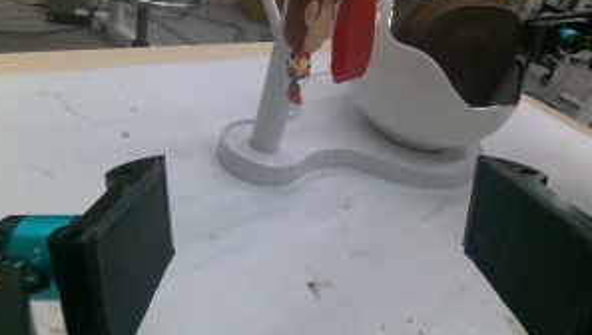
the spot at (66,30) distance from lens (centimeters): 180.1
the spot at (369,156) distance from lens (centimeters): 31.9
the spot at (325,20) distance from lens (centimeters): 20.8
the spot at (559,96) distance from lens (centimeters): 320.0
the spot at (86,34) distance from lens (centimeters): 182.4
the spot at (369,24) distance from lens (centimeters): 24.2
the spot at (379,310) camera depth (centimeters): 21.9
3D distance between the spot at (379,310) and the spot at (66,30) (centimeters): 198.6
